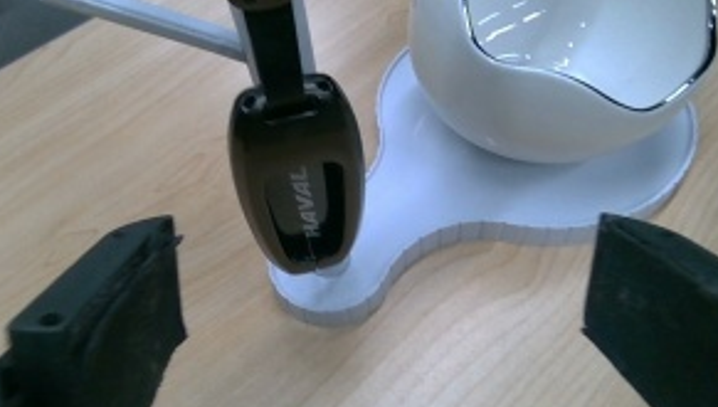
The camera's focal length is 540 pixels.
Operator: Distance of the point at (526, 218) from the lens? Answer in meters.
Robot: Measured from the camera, the point at (526, 218) is 0.259 m away.
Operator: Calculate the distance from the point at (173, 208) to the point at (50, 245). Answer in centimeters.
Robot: The direct distance between the point at (173, 208) and the point at (50, 245) works out to 6.9 cm.
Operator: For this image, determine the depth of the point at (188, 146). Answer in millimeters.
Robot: The point at (188, 146) appears at a camera distance of 317 mm.
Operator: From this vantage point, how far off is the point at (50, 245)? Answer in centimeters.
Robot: From the lens, the point at (50, 245) is about 27.9 cm away.
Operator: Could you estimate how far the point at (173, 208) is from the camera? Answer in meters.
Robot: From the viewpoint of this photo, the point at (173, 208) is 0.289 m away.
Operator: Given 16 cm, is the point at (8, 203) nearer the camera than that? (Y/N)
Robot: N
